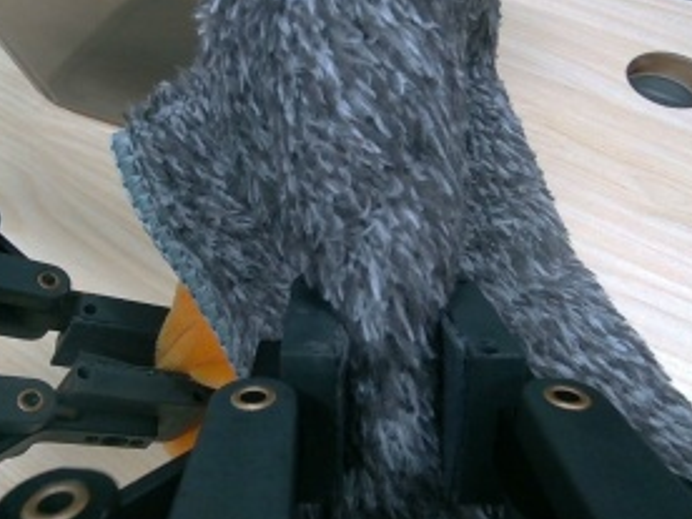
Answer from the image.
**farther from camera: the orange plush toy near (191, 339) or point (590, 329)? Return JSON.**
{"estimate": "orange plush toy near (191, 339)"}

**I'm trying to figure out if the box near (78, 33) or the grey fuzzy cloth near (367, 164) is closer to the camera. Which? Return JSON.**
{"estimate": "grey fuzzy cloth"}

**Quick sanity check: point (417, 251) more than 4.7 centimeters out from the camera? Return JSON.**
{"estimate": true}

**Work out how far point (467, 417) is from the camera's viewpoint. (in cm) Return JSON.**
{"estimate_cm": 7.5}

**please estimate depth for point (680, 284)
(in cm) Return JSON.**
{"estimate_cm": 25.4}

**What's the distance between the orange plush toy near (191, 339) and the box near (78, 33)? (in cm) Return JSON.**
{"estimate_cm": 20.1}

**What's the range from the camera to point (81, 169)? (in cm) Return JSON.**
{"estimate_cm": 29.9}

